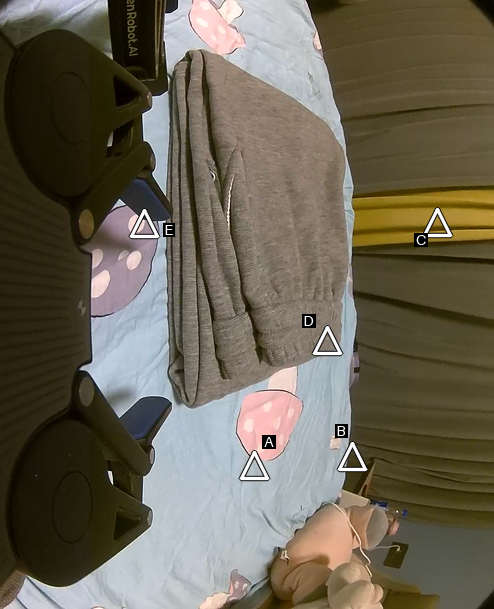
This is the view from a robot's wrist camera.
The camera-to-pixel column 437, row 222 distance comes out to 82.5 cm.
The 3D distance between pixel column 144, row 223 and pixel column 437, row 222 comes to 108.2 cm.
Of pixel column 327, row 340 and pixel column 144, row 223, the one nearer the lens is pixel column 144, row 223.
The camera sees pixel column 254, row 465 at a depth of 29.9 cm.
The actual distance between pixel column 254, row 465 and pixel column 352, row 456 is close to 111.3 cm.
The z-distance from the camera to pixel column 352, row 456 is 112.2 cm.
